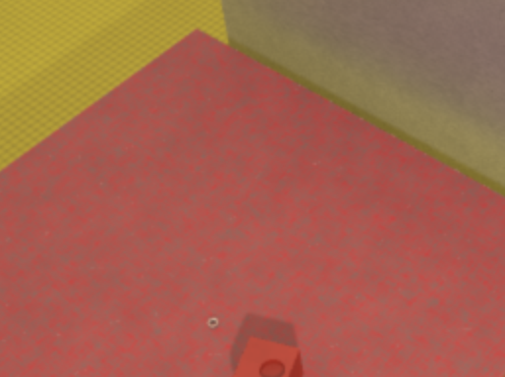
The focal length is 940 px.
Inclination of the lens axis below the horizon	47°
